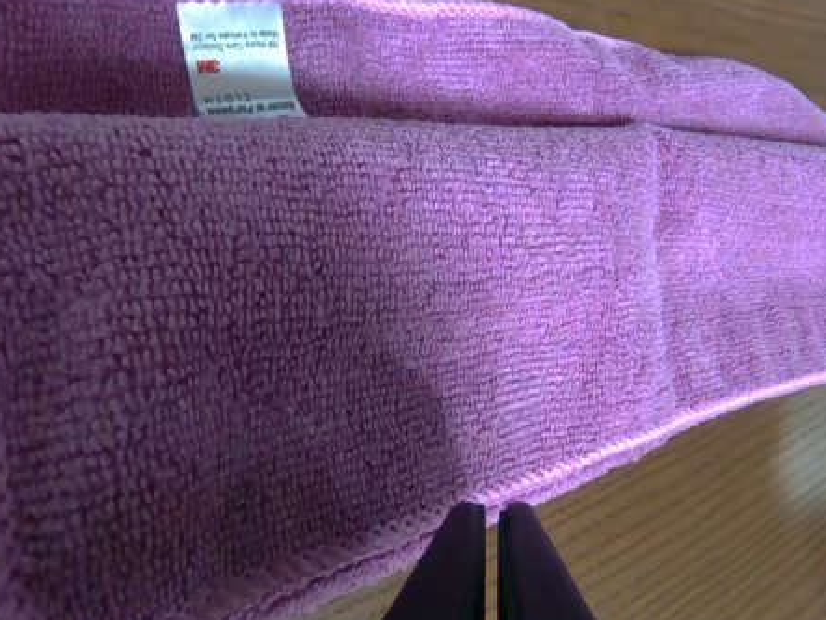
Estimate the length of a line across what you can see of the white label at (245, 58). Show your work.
True size ≈ 1.9 cm
Opposite edges: (188, 69), (284, 51)
Size in pixels = √((284 - 188)² + (69 - 51)²) = 98 px
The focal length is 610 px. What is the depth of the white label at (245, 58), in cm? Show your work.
Depth = focal length × true size / size in pixels = 610 × 1.9 / 98 = 11.8 cm
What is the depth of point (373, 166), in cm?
10.0
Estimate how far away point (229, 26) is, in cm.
11.4
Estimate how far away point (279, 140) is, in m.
0.09
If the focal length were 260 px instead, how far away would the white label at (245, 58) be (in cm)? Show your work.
Depth = focal length × true size / size in pixels = 260 × 1.9 / 98 = 5.0 cm
